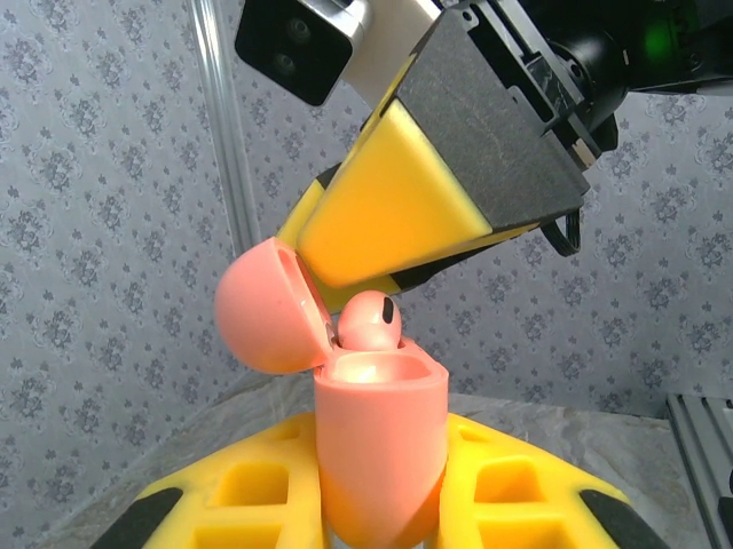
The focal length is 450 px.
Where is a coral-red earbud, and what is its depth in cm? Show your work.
Location: (370, 320)
Endpoints: (339, 320), (401, 320)
Apparent span = 401 - 339 = 62 px
Physical span ~ 1.1 cm
Distance = focal length * physical span / apparent span = 450 * 1.1 / 62 = 8.0 cm
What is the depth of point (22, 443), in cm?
55.5
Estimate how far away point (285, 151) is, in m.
0.77
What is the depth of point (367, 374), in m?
0.07
